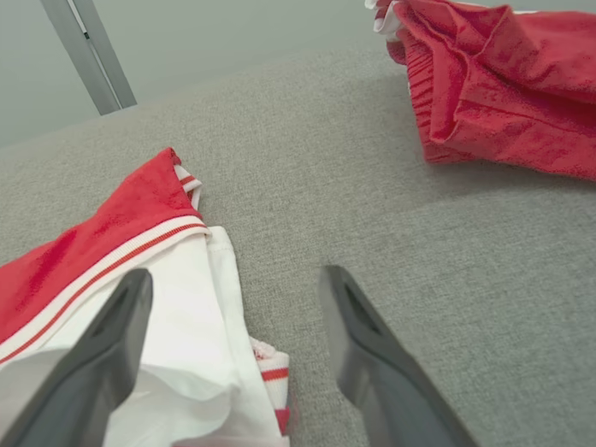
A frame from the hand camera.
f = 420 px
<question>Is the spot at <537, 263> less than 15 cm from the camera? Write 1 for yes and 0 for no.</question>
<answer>0</answer>
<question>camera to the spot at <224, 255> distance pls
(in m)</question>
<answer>It's 0.211 m away.</answer>
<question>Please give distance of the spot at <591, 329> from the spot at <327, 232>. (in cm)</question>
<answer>It comes to 11.1 cm.</answer>
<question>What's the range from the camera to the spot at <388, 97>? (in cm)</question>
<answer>Approximately 31.7 cm.</answer>
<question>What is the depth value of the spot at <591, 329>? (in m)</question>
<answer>Close to 0.172 m.</answer>
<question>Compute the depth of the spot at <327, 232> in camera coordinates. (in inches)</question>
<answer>8.8 in.</answer>
